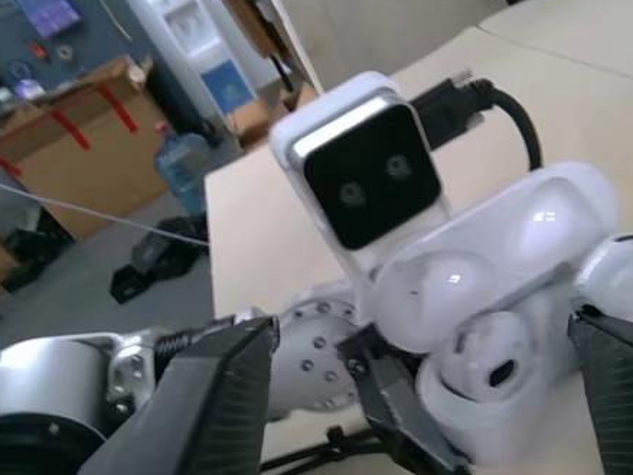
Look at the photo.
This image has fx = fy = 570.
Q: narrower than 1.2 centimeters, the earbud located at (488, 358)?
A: Nope.
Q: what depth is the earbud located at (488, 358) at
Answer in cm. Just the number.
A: 12.5
